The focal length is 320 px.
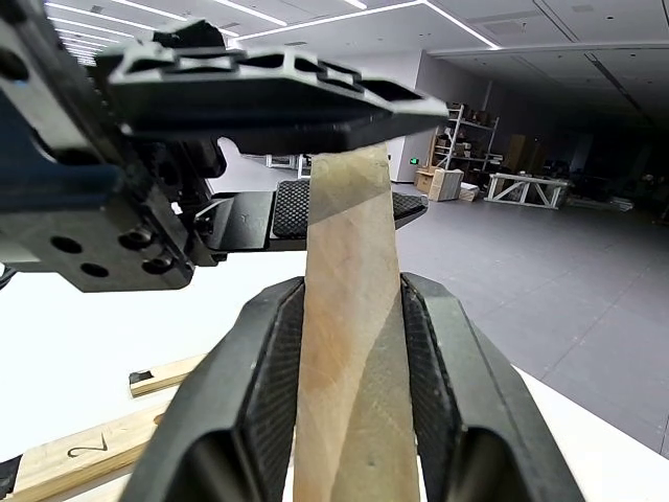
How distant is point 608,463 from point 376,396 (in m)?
0.396

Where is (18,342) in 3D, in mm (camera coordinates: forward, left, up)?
(383, 398, -91)

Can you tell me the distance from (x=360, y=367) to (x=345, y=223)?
0.148 ft

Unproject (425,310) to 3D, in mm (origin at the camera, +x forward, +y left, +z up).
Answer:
(75, -19, -10)

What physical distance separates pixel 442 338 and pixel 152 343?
444 millimetres

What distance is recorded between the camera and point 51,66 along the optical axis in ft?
0.229

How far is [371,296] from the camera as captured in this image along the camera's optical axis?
0.092 m

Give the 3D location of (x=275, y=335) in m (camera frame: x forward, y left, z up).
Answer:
(0.070, 0.015, -0.015)

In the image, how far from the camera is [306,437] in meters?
0.079

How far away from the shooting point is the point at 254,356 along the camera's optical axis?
0.210 ft

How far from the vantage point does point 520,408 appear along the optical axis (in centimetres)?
5.6

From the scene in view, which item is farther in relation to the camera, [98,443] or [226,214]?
[98,443]

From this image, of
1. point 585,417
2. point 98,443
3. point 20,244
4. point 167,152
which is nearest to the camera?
point 20,244

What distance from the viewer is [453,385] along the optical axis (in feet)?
0.190

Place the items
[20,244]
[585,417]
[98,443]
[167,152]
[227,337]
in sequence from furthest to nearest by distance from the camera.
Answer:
1. [585,417]
2. [98,443]
3. [167,152]
4. [20,244]
5. [227,337]

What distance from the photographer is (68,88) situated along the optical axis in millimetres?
74

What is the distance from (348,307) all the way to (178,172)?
0.308 ft

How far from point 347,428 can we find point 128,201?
84mm

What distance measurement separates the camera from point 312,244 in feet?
0.330

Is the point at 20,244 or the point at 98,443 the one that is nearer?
the point at 20,244

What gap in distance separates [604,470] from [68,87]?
47.6 centimetres

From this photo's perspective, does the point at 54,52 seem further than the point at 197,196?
No

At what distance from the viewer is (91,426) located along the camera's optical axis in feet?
0.966
